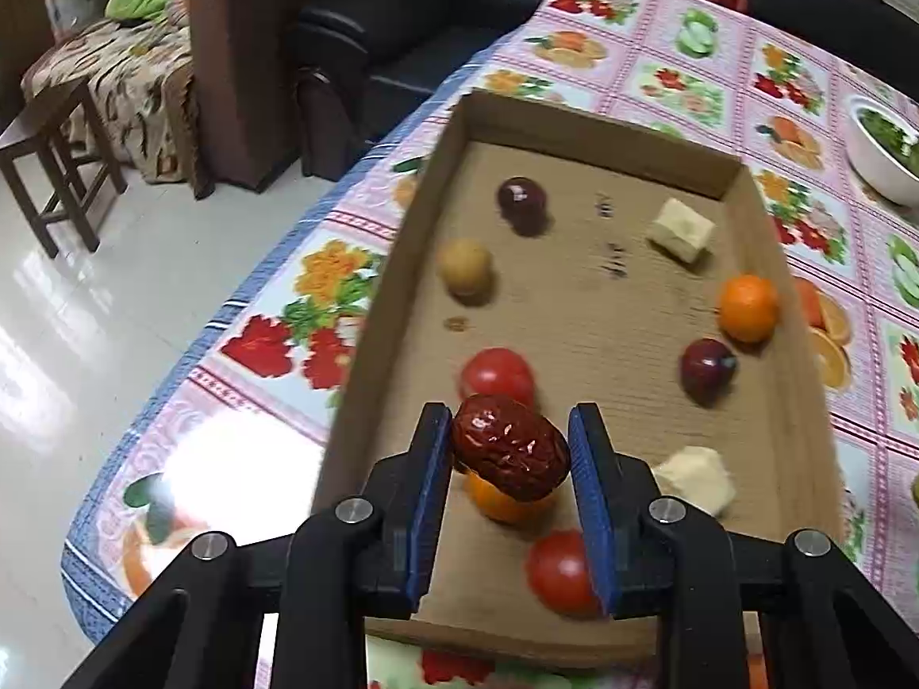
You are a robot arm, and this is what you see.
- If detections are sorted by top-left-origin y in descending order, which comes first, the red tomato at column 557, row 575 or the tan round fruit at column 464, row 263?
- the red tomato
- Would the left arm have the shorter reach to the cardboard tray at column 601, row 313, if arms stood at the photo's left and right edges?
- no
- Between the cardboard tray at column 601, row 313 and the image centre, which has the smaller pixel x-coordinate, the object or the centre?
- the centre
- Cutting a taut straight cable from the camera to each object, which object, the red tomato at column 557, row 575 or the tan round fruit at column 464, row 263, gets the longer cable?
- the tan round fruit
